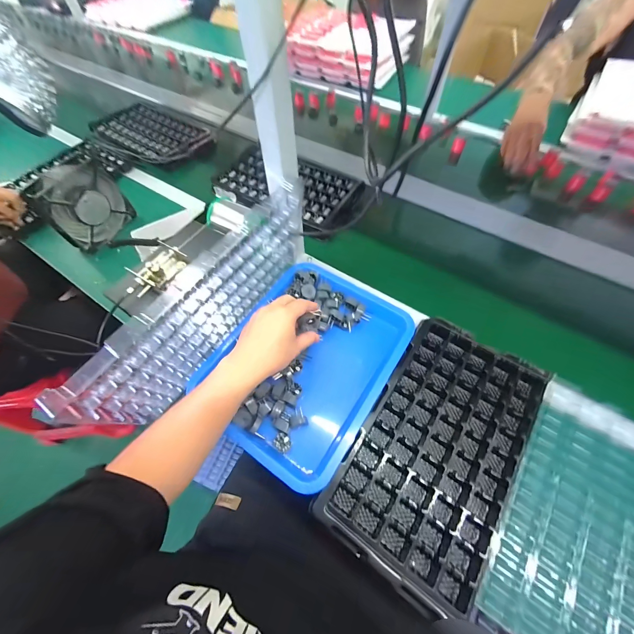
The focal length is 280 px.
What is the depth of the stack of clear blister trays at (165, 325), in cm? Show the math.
Endpoints: (41, 420), (301, 187)
True span ≈ 50.7 cm
Span in pixels = √((301 - 41)² + (420 - 187)²) = 349 px
Depth = focal length × true span / span in pixels = 280 × 50.7 / 349 = 40.7 cm
